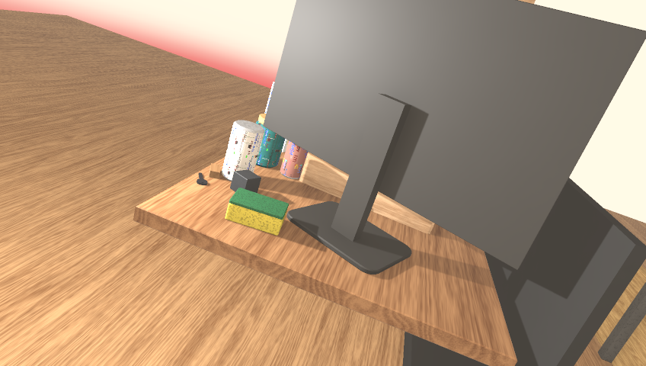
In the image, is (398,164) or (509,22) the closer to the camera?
(509,22)

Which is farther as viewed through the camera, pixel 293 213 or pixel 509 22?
pixel 293 213

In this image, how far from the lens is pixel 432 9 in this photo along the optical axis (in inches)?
27.59

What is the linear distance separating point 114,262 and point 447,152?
1380 mm

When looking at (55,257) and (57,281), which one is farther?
(55,257)

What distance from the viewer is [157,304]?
1.486 meters

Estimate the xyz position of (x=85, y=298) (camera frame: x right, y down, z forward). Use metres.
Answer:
(-0.775, 0.377, 1.413)

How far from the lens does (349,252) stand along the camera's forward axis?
0.772m

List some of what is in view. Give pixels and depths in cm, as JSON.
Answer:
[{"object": "sponge", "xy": [257, 211], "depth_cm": 75.1}, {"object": "monitor", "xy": [443, 114], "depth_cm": 70.8}, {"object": "can", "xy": [242, 148], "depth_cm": 88.5}, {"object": "block", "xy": [245, 181], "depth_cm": 85.3}]

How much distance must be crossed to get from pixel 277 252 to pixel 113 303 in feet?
3.229

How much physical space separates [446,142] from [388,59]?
17.9 centimetres

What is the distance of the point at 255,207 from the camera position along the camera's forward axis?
2.466ft

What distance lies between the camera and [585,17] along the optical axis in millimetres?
576

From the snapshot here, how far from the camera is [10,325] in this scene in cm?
123.6

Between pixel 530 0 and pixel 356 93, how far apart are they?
1.209 ft

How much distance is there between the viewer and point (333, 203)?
3.124 feet

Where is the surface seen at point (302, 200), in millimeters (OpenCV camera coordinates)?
(-44, 39, 938)

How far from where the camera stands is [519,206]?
65.1 centimetres
